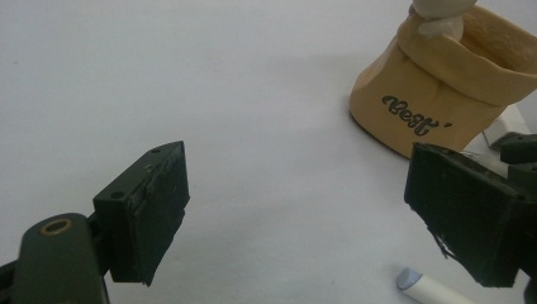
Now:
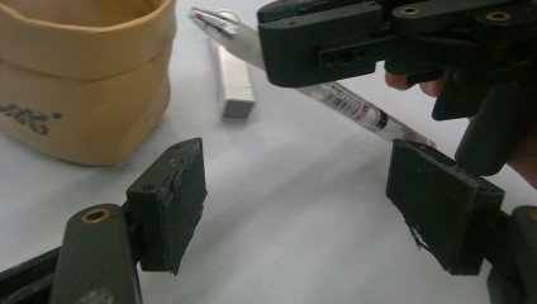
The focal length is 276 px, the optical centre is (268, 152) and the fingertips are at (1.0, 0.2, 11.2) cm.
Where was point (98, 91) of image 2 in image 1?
[484, 114]
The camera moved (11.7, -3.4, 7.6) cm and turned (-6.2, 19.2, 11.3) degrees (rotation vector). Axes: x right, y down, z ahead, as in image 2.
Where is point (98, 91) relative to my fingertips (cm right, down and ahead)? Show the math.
Same point in image 1: (484, 114)
Lens distortion: small
With the camera's turn undone = (484, 114) rotated by (6.2, -19.2, -11.3) degrees = (354, 64)
Shift in x = 354 - 98 = 256 px
Pixels from centre = 354 - 268 = 86 px
Depth = (focal length · move right - pixels from centre · move ahead) / shift = (276 · 11.7 - 86 · 7.6) / 256 = (3229.2 - 653.6) / 256 = 2575.6 / 256 = 10.1 cm
Right of the camera = (x - centre x) · depth / focal length = (98 - 268) · 10.1 / 276 = -6.2 cm
Down from the camera = (y - centre y) · depth / focal length = (91 - 152) · 10.1 / 276 = -2.2 cm
From the fingertips = (right, down, depth) - fingertips = (-6.2, -2.2, 10.1) - (1.0, 0.2, 11.2) = (-7.2, -2.4, -1.1) cm
If I closed now, would that point be between the fingertips? no
